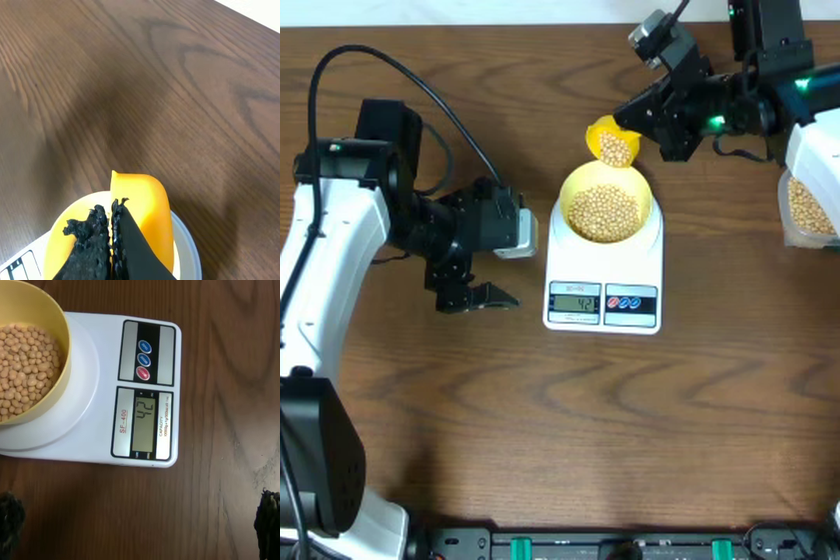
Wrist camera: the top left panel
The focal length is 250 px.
[request] whats closer to the camera the surface at <99, 82> or the surface at <232, 161>
[reply] surface at <232, 161>
[request] How far off is the surface at <114, 73> from whoever took this picture (centimeters)?
[reply] 40.2
[request] Could you estimate how far the surface at <72, 197> is from the camera (centimeters)?
[reply] 32.5
[request] The surface at <16, 106> and the surface at <155, 162>: which is further from the camera?
[reply] surface at <16, 106>
[request] Along the viewing direction, how far away is the surface at <132, 80> (centimeters)?
[reply] 39.0
[request] Between the surface at <232, 161> and the surface at <99, 82>, what's the distance (centimeters)?
[reply] 22.6
